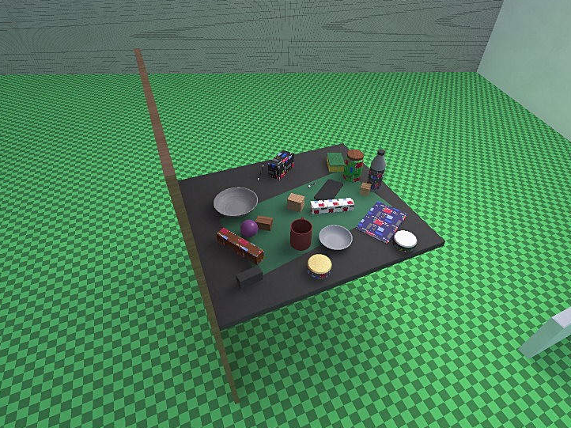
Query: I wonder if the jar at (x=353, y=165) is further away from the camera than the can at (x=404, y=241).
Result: yep
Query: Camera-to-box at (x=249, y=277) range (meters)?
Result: ~1.06 meters
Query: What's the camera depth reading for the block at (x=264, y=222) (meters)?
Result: ~1.25 meters
